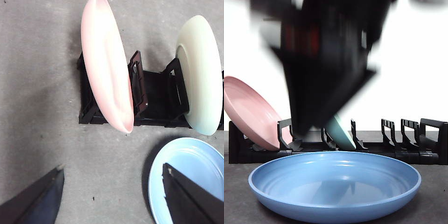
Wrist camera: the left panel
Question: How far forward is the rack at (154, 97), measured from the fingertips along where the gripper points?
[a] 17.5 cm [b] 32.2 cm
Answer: [b] 32.2 cm

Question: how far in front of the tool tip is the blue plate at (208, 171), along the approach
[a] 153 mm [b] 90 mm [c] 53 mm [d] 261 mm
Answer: [d] 261 mm

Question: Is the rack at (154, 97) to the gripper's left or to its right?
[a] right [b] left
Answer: [a] right

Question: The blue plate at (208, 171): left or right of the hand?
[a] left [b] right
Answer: [b] right

